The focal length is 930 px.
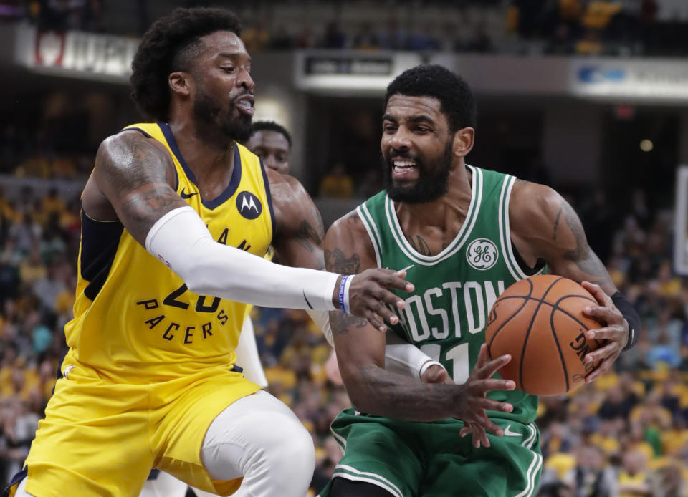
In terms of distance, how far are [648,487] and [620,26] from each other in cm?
1094

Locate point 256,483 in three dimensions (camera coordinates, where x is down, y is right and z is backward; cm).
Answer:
(77, -29, -304)

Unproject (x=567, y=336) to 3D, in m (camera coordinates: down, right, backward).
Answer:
(0.29, 0.74, -3.07)

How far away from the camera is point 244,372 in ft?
14.9

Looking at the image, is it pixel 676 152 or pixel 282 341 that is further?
pixel 676 152

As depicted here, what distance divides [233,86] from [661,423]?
23.8ft

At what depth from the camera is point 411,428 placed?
11.6 feet

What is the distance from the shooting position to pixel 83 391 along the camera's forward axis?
333 centimetres

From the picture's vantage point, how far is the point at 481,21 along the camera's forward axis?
716 inches

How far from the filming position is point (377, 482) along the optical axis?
3.28 m

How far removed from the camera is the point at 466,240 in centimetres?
356

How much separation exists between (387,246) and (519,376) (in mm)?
805

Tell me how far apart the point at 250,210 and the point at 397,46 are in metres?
14.5

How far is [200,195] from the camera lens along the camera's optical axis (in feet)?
11.1

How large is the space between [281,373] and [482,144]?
11.3m

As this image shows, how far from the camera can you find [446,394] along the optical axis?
311 cm

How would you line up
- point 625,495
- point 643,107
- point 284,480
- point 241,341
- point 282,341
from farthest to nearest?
point 643,107, point 282,341, point 625,495, point 241,341, point 284,480

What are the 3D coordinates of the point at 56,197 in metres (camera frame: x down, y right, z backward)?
(-0.86, -4.84, -15.68)

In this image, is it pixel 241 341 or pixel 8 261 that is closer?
pixel 241 341

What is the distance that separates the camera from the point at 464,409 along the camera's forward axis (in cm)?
300

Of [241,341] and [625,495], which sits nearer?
[241,341]

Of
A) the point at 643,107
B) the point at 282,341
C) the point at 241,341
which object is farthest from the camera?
the point at 643,107

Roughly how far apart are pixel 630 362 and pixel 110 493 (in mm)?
8864
